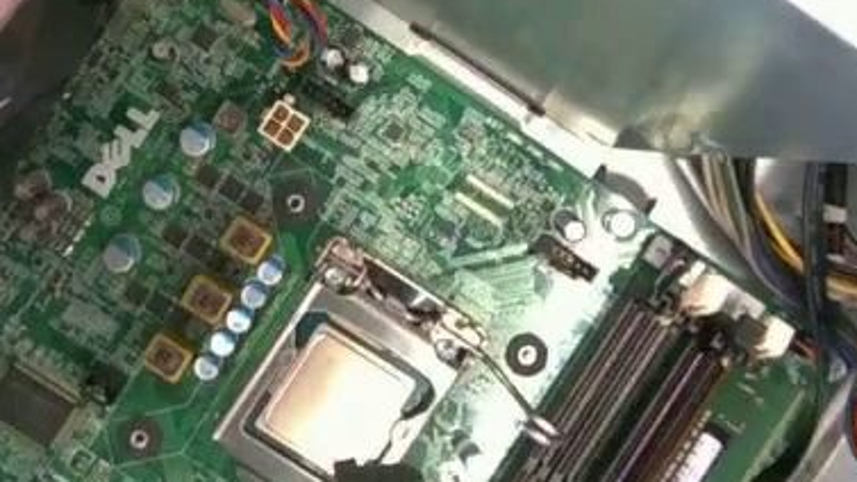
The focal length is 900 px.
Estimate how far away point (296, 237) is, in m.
0.242
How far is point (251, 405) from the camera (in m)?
0.237
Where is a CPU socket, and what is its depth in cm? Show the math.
Position in the image: (355, 378)
Edges: (271, 353), (411, 442)
Span in the image = √((411 − 271)² + (442 − 353)²) = 166 px
Physical span ≈ 4.5 cm
Distance = focal length × physical span / span in the image = 900 × 4.5 / 166 = 24.4 cm
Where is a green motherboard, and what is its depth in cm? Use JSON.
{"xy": [67, 385], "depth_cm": 23.9}
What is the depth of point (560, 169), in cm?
24.6
